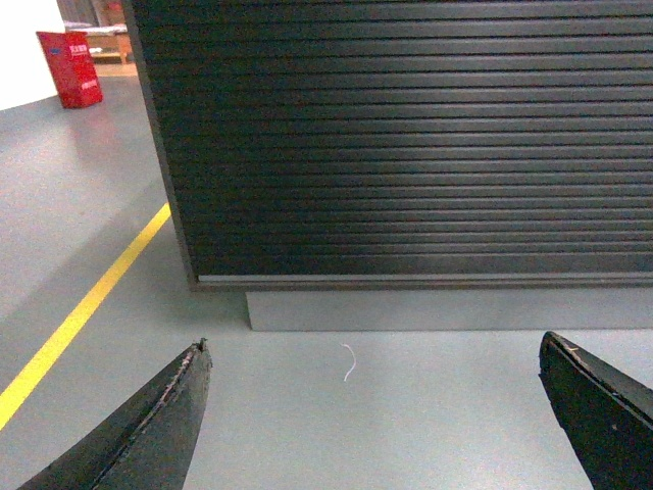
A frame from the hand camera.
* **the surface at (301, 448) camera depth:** 68.0 centimeters
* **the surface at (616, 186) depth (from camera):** 69.7 centimeters
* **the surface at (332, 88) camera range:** 62.9 centimeters
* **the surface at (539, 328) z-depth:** 90.3 centimeters
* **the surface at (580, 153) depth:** 67.2 centimeters
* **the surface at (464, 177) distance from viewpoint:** 69.4 centimeters
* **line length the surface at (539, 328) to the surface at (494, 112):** 50.8 centimeters
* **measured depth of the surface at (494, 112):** 64.3 centimeters
